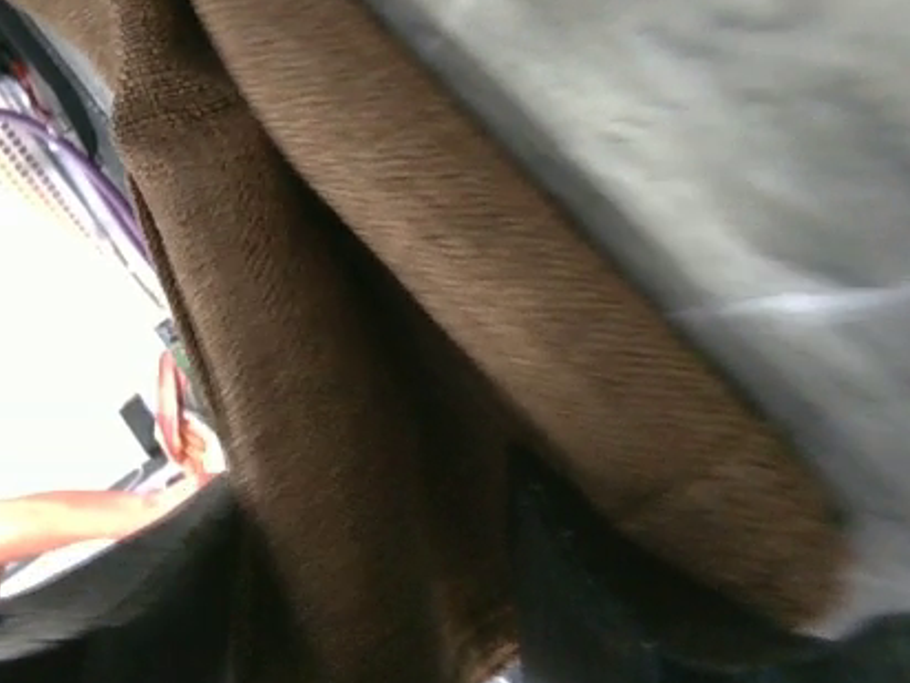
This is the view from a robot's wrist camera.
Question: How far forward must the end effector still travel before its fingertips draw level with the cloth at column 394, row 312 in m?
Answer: 0.008 metres

